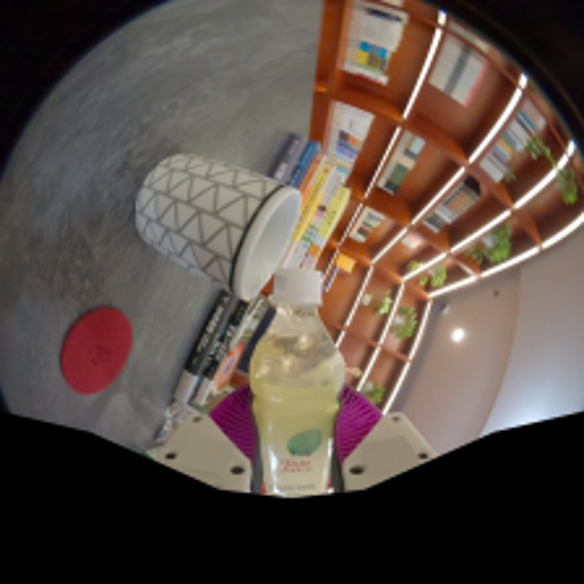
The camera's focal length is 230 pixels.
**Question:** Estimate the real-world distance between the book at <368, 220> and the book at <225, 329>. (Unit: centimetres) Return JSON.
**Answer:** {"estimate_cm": 197.9}

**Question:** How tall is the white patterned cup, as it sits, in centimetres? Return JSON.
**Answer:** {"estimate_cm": 9.5}

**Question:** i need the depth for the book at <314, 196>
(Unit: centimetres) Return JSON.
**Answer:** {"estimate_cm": 34.6}

